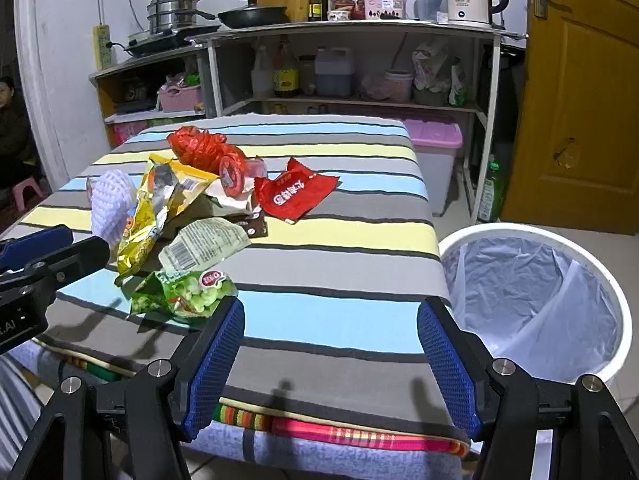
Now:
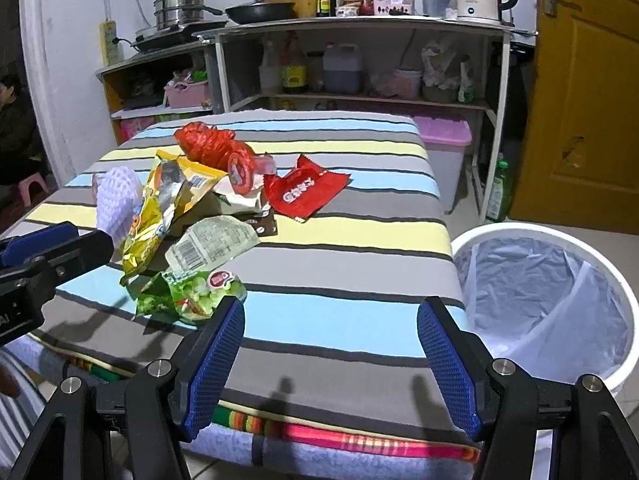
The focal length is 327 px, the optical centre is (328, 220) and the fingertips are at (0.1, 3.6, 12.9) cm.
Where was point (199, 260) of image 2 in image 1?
[191, 260]
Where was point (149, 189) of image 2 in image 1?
[142, 192]
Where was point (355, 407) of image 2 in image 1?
[351, 403]
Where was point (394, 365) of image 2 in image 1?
[383, 361]
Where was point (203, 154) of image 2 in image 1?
[195, 158]
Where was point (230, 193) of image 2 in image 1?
[222, 196]
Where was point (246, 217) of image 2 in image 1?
[237, 219]
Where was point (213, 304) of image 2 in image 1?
[205, 302]
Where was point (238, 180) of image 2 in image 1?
[229, 182]
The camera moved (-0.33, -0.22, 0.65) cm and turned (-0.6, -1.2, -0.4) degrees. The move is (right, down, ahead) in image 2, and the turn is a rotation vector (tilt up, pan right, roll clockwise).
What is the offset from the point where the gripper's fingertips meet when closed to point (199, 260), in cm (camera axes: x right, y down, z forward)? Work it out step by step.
In image 1: (191, 260)
Lens distortion: small
Corrected for the turn = (191, 260) rotated by (0.6, 1.2, 0.4) degrees = (199, 255)
Parallax in y = 255 - 260 = -5 px, too small to triangulate
Depth by eye ≈ 25.3 cm
Right of the camera ≈ -10.6 cm
Down from the camera ≈ 3.3 cm
Offset = (right, down, depth) - fingertips = (-10.6, 3.3, 25.3) - (0.1, 3.6, 12.9) = (-10.7, -0.3, 12.4) cm
Would the fingertips close on that exact spot? no
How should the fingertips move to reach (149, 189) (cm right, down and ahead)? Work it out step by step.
In image 1: (142, 192)
Lens distortion: too large to triangulate
Depth by eye ≈ 25.2 cm
Right of the camera ≈ -15.6 cm
Down from the camera ≈ -2.7 cm
Offset = (right, down, depth) - fingertips = (-15.6, -2.7, 25.2) - (0.1, 3.6, 12.9) = (-15.7, -6.3, 12.3) cm
Would the fingertips close on that exact spot? no
